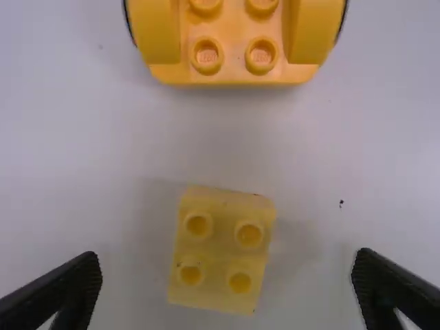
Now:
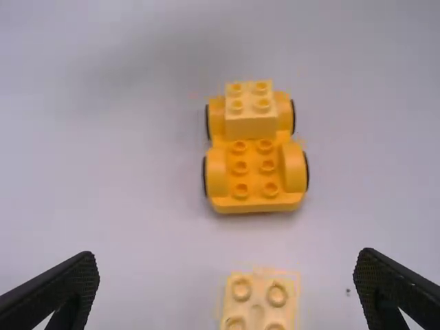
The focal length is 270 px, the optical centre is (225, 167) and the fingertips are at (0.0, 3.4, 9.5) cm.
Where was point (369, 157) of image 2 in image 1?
out of view
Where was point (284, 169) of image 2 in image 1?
[296, 14]
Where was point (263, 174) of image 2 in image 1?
[252, 17]
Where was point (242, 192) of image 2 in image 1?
[208, 58]
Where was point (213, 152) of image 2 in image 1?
out of view
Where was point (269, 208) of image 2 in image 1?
[256, 85]
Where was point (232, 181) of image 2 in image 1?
[188, 32]
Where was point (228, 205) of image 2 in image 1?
[182, 81]
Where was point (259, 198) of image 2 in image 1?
[240, 70]
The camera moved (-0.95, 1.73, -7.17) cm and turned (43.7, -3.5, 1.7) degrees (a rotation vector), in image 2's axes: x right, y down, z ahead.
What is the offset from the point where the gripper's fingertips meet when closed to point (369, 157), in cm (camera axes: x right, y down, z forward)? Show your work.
Match in image 1: out of view, so can't triangulate
Estimated depth ≈ 18.3 cm
Right of the camera = (x − centre x) × depth ÷ focal length = (369 − 225) × 18.3 ÷ 270 = 9.8 cm
Down from the camera = (y − centre y) × depth ÷ focal length = (157 − 167) × 18.3 ÷ 270 = -0.7 cm
Offset = (right, down, depth) − fingertips = (9.8, -0.7, 18.3) − (0.0, 3.4, 9.5) = (9.8, -4.1, 8.8) cm
Would the fingertips close on that exact spot? no
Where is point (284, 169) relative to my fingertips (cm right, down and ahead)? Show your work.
Match in image 1: (296, 14)
Lens distortion: small
With the camera's turn undone = (296, 14) rotated by (-43.7, 3.5, -1.7) degrees = (305, 232)
Parallax in y = 232 − 169 = 63 px
Pixels from centre = 232 − 167 = 65 px
Depth = (focal length × move down − pixels from centre × move ahead) ÷ parallax = (270 × 1.73 − 65 × (-7.17)) ÷ 63 = (467.1 − (-466.05)) ÷ 63 = 933.15 ÷ 63 = 14.8 cm
Right of the camera = (x − centre x) × depth ÷ focal length = (284 − 225) × 14.8 ÷ 270 = 3.2 cm
Down from the camera = (y − centre y) × depth ÷ focal length = (169 − 167) × 14.8 ÷ 270 = 0.1 cm
Offset = (right, down, depth) − fingertips = (3.2, 0.1, 14.8) − (0.0, 3.4, 9.5) = (3.2, -3.3, 5.3) cm
Would the fingertips close on that exact spot? no
